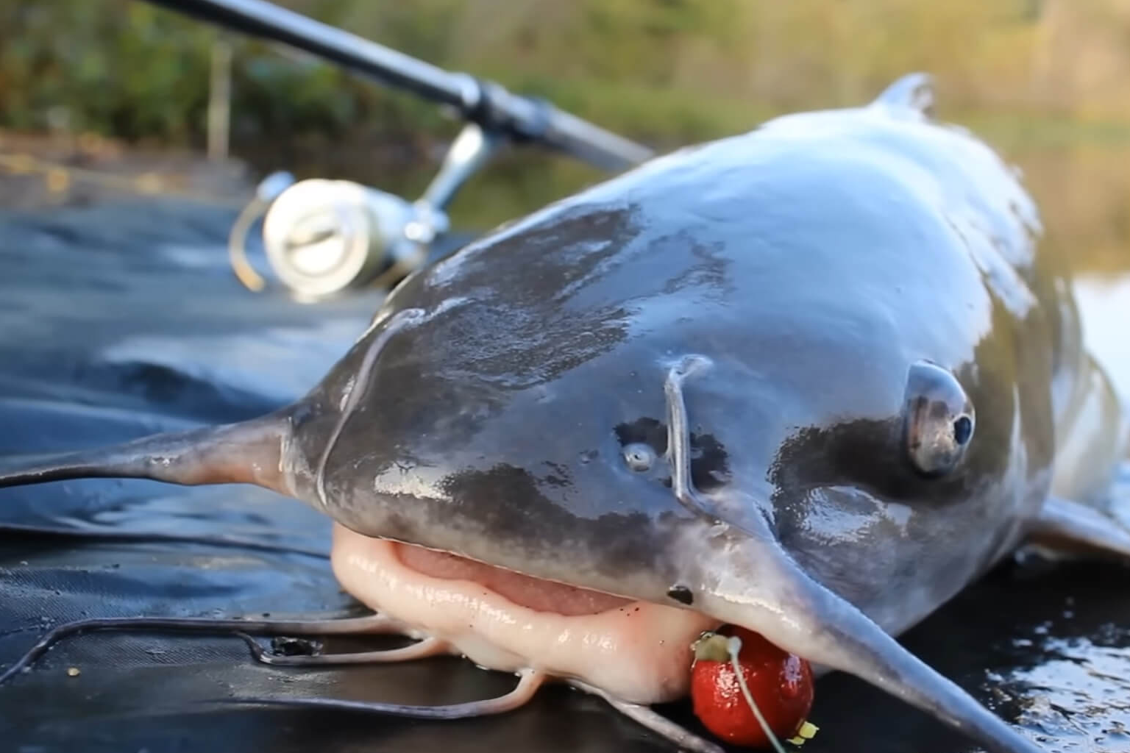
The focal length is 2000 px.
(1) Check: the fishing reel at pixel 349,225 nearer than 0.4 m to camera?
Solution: no
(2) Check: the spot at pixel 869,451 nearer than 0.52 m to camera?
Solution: yes
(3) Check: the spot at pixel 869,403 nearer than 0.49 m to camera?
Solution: yes
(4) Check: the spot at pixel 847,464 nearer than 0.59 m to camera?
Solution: yes
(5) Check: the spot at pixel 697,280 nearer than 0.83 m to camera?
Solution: yes
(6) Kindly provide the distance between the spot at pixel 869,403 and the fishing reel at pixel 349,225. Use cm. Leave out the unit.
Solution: 44
